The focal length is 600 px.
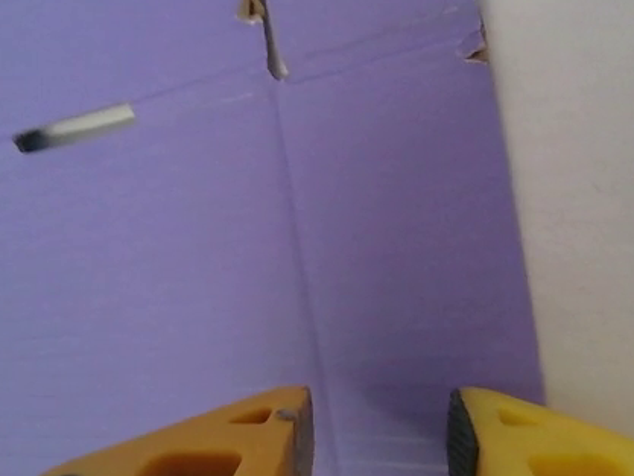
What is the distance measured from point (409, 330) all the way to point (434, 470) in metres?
0.02

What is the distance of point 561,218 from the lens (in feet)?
0.27

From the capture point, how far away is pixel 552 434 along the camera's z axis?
73 millimetres

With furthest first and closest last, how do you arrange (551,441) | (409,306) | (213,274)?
(213,274), (409,306), (551,441)

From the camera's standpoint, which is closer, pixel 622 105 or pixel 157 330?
pixel 622 105

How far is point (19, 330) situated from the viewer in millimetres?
149

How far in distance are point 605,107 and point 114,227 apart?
0.319 ft

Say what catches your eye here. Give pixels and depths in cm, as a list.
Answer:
- short slit (75, 126): 13.3 cm

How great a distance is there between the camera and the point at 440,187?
8.9cm

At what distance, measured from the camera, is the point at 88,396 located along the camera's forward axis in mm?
139

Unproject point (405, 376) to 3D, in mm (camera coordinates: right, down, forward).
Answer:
(14, 22, 97)

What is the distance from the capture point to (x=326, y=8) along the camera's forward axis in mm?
94

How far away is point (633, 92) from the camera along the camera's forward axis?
0.08m

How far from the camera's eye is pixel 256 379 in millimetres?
114

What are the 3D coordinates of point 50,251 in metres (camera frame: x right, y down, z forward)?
(-0.059, 0.003, 0.140)

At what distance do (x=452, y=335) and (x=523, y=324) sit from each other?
11 mm

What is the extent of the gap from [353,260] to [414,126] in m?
0.02
